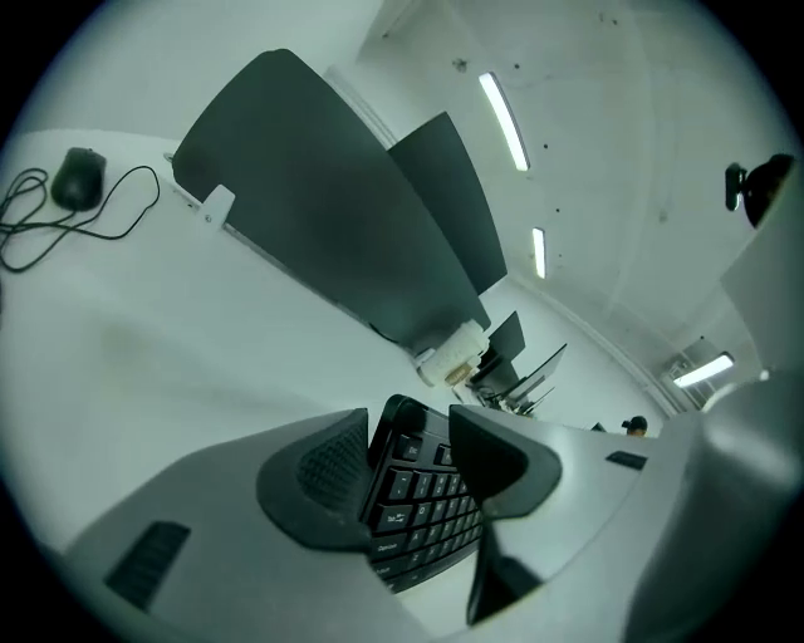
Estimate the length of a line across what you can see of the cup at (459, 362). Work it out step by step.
Physical size ≈ 10.7 cm
Opposite edges: (443, 343), (470, 376)
Size in pixels = √((470 - 443)² + (376 - 343)²) = 43 px
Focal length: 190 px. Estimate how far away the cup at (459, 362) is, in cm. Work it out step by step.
Distance from the camera = focal length · physical size / size in pixels = 190 · 10.7 / 43 = 47.3 cm
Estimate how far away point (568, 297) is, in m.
3.75
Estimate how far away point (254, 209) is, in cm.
21.4
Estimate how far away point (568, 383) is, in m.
2.99
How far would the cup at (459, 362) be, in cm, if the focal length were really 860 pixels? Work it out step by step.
Distance from the camera = focal length · physical size / size in pixels = 860 · 10.7 / 43 = 214.0 cm
